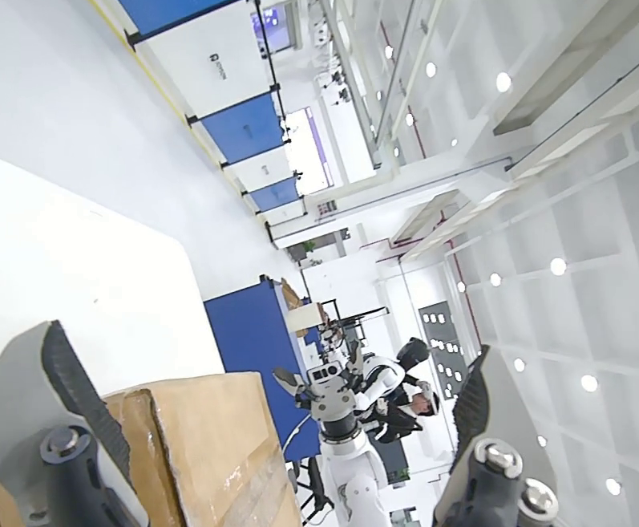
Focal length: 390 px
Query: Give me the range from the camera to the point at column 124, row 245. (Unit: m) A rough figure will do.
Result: 0.58m
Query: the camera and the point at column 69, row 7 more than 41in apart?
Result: yes
